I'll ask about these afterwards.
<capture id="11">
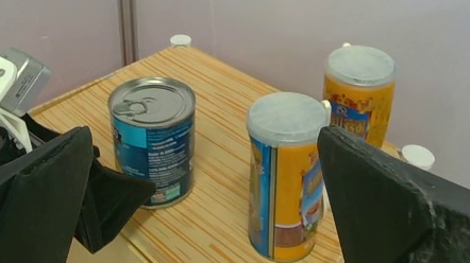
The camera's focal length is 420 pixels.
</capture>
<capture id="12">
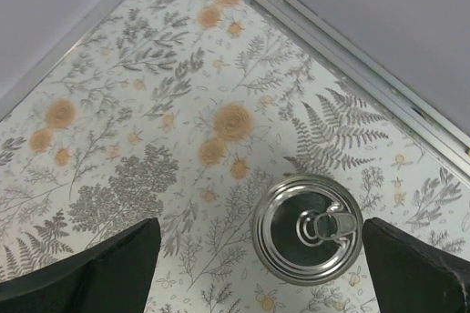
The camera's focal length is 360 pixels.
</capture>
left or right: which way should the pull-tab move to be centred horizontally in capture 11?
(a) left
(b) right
(b)

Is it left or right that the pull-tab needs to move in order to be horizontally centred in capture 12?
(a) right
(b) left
(b)

